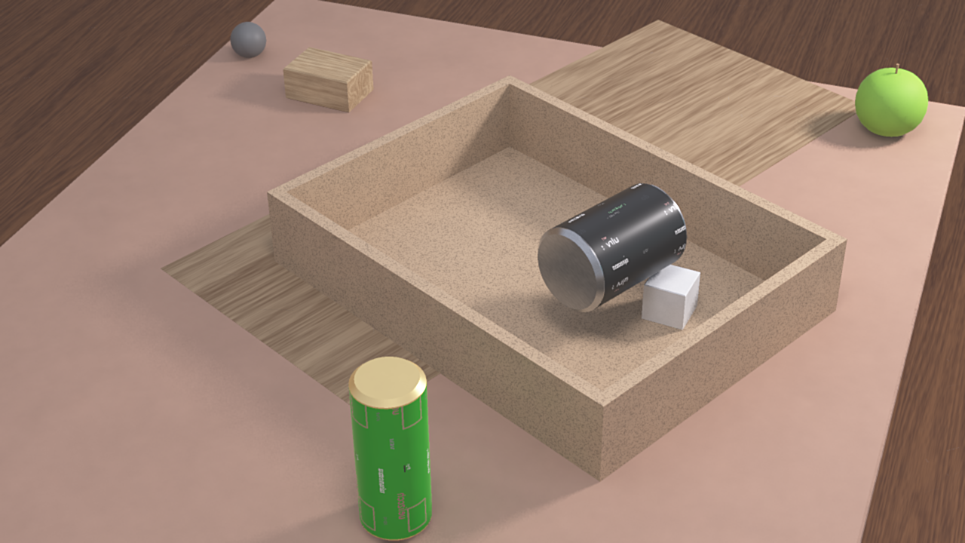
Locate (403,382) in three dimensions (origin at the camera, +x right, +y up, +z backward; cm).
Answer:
(-5.3, -7.5, -101.3)

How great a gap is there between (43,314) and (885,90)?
83.1cm

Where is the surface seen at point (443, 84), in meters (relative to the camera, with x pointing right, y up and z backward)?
(-0.042, 0.203, -1.623)

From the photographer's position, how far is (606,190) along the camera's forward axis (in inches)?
56.24

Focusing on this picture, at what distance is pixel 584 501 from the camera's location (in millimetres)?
1108

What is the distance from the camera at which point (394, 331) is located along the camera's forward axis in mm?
1254

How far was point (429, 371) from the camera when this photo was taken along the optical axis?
1231 mm

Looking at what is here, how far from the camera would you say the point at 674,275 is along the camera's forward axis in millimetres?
1267

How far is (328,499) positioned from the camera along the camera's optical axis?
43.81 inches

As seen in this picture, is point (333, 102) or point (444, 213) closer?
point (444, 213)

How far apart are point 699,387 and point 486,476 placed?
18.3 centimetres

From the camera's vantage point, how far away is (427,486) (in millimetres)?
1066

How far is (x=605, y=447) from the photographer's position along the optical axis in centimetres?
110.7

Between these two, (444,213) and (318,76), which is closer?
(444,213)

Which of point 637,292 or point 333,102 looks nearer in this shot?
point 637,292

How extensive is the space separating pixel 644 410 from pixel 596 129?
0.365 meters

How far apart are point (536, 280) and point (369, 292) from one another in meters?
0.158
